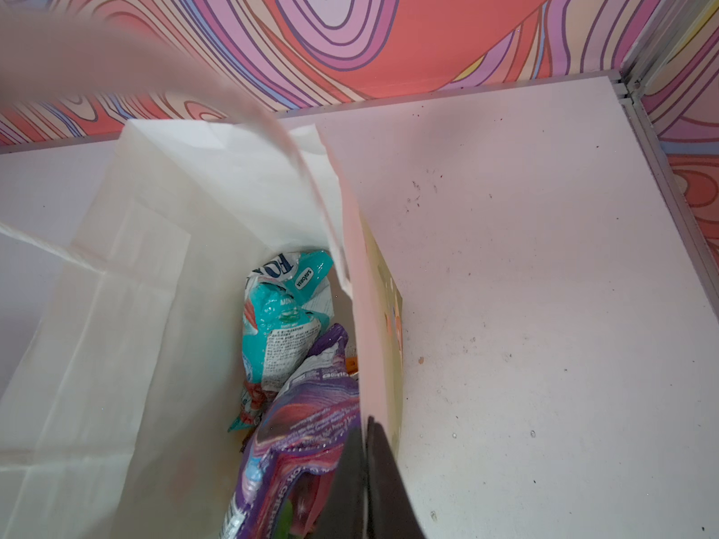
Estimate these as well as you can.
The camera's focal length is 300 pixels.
**How far from pixel (604, 236) is pixel (539, 346)?
A: 15.8 cm
B: 31.9 cm**
A

**Which one's further back, pixel (604, 236) or pixel (611, 515)?
A: pixel (611, 515)
B: pixel (604, 236)**
B

**What's the camera's distance to pixel (671, 148)?
A: 43.8 cm
B: 22.6 cm
C: 85.1 cm**
A

**Work out whether pixel (577, 284) or pixel (360, 468) is the more distant one.
A: pixel (360, 468)
B: pixel (577, 284)**
B

**Of the two, pixel (539, 346) and pixel (136, 462), which is closest to the camera?
A: pixel (136, 462)
B: pixel (539, 346)**
A

